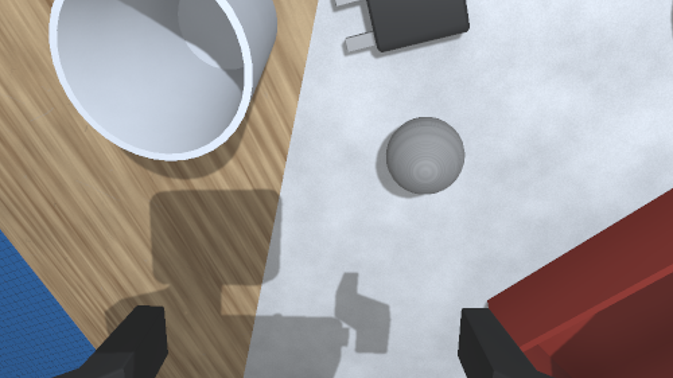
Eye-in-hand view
Please report the distance between the lens and the charger seen at <408, 6>. [m] Tell me briefly.
That's 0.246 meters.
What's the camera depth reading for the bin seen at <666, 323> in m? Tell me briefly.
Roughly 0.320 meters.
Is the ball seen at <426, 155> nearer than 0.5 meters to the camera or not?
yes
From the camera's point of view, which is nearer: point <116, 206> or the cup seen at <162, 53>? Tell me briefly.
Looks like the cup seen at <162, 53>.
Now find how far the cup seen at <162, 53> is from the charger seen at <408, 6>. [m] Tell me briefly.
roughly 0.120 meters
